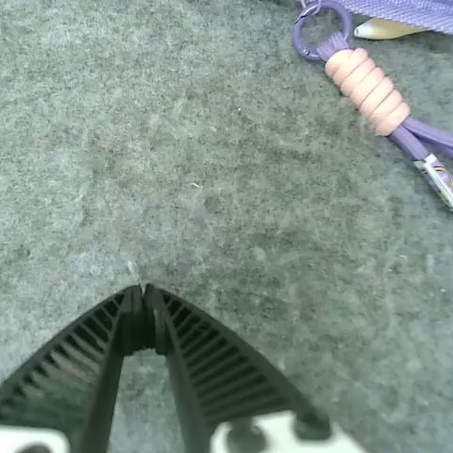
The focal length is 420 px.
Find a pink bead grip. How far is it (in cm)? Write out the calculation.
Location: (369, 84)
Edges: (338, 51), (398, 126)
Apparent span = sqrt((398 - 338)**2 + (126 - 51)**2) = 96 px
Real span ~ 3.9 cm
Distance from the camera = focal length * real span / apparent span = 420 * 3.9 / 96 = 17.1 cm
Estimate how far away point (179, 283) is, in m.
0.16
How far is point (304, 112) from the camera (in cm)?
18.0
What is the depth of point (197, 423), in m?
0.08
